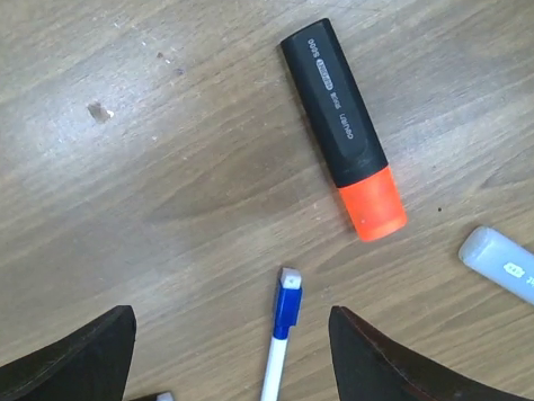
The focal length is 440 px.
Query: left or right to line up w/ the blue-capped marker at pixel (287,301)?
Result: right
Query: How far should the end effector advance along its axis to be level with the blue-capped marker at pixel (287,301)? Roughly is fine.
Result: 2 inches
